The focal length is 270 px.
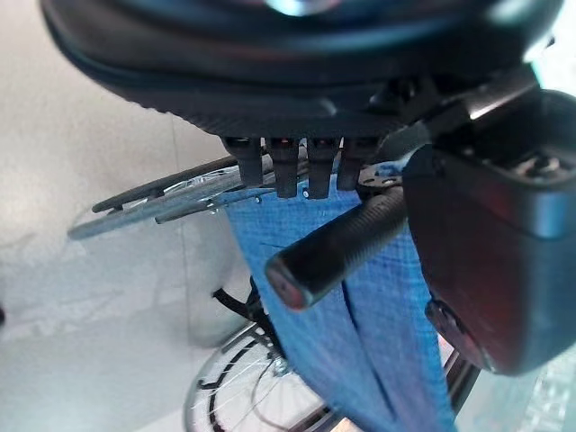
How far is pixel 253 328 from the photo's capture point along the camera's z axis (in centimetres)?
90.4

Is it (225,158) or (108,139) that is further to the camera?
(108,139)

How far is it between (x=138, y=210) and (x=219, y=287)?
20.65 inches

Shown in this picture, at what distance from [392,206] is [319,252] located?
4.8 cm

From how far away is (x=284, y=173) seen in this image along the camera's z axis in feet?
0.415

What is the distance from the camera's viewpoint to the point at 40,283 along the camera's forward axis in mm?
590

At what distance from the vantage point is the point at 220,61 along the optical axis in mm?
47

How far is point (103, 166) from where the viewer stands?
2.203 ft

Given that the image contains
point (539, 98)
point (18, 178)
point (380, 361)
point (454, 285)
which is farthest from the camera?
point (18, 178)

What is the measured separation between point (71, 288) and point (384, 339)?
705 mm

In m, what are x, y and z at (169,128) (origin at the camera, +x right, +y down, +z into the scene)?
(-0.380, -0.281, 0.781)

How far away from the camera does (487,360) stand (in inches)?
3.04

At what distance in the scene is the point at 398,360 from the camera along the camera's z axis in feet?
0.982

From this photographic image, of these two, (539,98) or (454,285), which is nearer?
(539,98)

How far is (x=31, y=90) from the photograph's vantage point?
22.89 inches

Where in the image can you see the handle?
(338, 247)

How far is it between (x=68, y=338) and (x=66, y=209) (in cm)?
29.9

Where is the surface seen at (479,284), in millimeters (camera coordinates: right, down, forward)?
(44, 14, 67)
